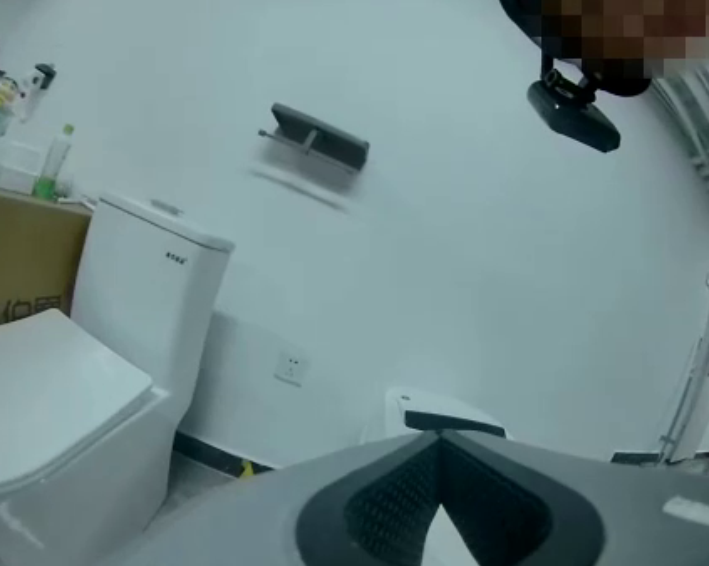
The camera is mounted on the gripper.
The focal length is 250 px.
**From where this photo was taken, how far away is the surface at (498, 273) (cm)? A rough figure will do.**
The distance from the camera to the surface at (498, 273) is 74 centimeters.

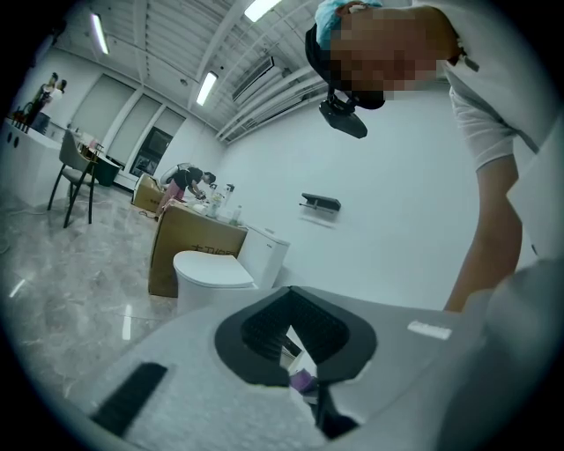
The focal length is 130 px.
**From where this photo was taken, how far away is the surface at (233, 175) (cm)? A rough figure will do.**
The distance from the camera to the surface at (233, 175) is 244 centimeters.

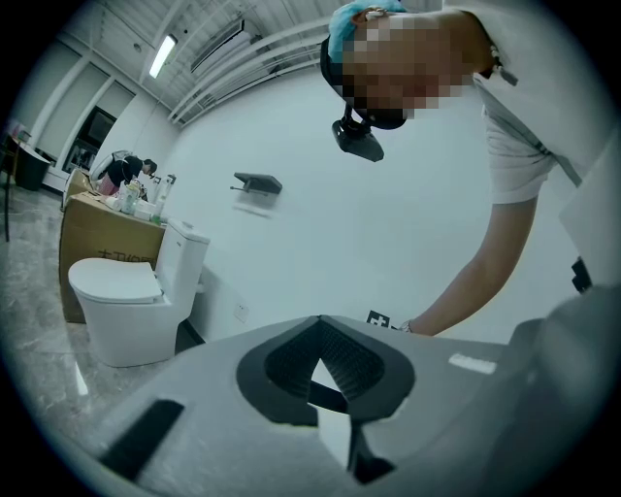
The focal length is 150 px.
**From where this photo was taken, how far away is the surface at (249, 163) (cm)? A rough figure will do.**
The distance from the camera to the surface at (249, 163) is 85 centimeters.

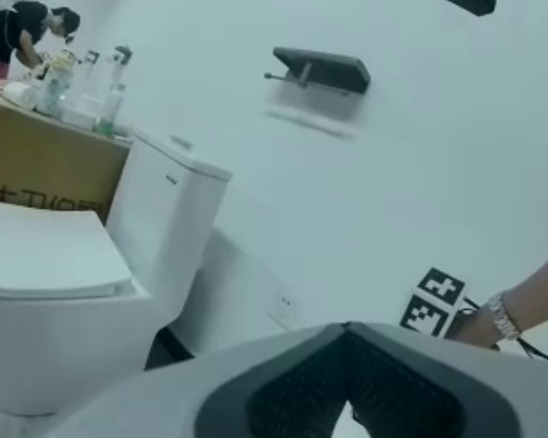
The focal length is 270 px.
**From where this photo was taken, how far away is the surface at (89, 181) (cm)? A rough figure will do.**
The distance from the camera to the surface at (89, 181) is 78 centimeters.

